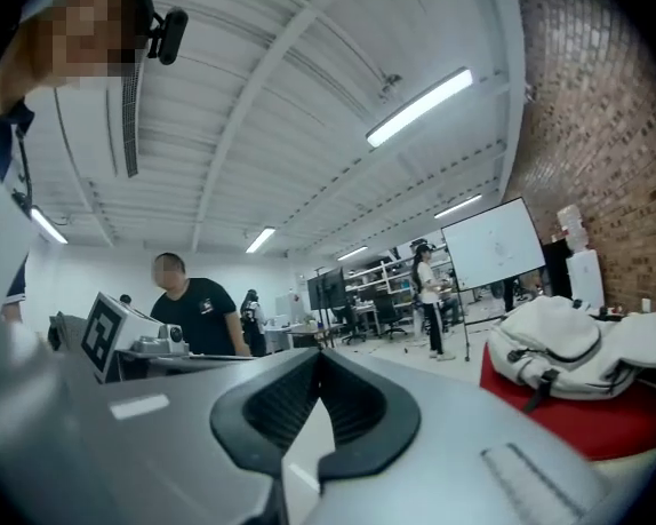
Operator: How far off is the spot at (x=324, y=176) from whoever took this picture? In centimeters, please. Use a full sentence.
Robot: The spot at (x=324, y=176) lies at roughly 246.5 cm from the camera.
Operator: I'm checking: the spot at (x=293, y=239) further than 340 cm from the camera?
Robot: Yep
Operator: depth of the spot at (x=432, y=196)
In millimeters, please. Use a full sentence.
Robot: Relative to the camera, the spot at (x=432, y=196) sits at a depth of 3512 mm.
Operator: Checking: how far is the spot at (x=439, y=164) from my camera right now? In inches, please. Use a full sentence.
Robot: In this image, the depth of the spot at (x=439, y=164) is roughly 98.9 in.
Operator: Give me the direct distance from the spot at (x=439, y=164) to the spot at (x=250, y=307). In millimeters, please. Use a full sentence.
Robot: Going straight from the spot at (x=439, y=164) to the spot at (x=250, y=307) covers 4279 mm.
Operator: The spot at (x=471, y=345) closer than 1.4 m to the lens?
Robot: Nope
